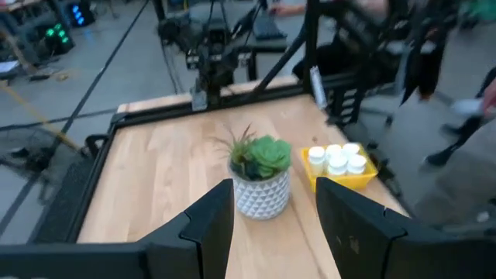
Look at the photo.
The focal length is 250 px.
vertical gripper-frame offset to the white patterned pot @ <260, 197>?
Around 8.7 inches down, I think.

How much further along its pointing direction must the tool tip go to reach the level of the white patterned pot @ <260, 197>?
Roughly 13.4 inches.

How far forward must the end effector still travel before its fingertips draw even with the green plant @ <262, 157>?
Still 13.8 inches.

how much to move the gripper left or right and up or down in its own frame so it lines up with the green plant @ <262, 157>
Go 0.5 inches right and 5.5 inches down.

